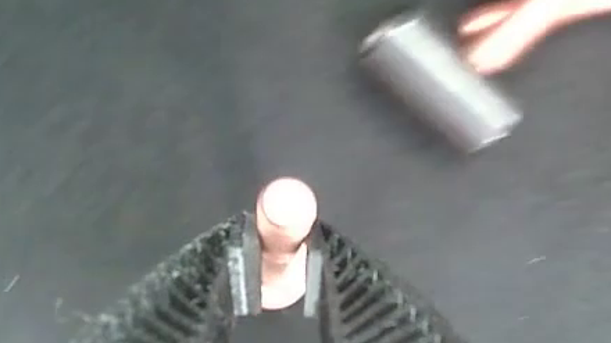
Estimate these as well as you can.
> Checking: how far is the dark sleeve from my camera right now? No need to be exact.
157 mm
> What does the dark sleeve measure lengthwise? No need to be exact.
42 mm
